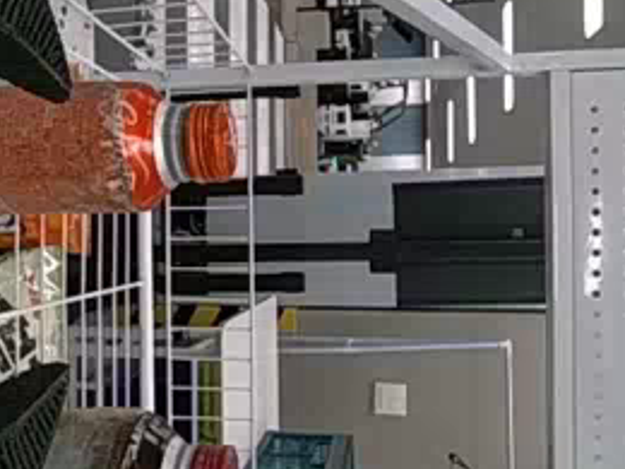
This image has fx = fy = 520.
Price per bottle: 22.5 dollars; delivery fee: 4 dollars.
the depth at the spot at (457, 63) in meters? Leave out the unit.
Answer: 0.43
Along the viewing direction, how far away is the orange bottle located at (66, 150) in meters? Leave out the unit.
Answer: 0.23
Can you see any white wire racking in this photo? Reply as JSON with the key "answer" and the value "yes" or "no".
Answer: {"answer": "yes"}
How far does the camera sit from the spot at (457, 198) in meters? Leave out the unit.
Answer: 1.37
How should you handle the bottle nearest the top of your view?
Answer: Grip its body firmly and keep it steady.
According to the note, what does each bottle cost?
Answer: Each bottle costs 22.5 dollars.
Distance of the spot at (503, 203) from the lens in meters? Leave out the unit.
Answer: 1.35
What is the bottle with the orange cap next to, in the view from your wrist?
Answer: The orange-capped bottle is next to a white wire rack.
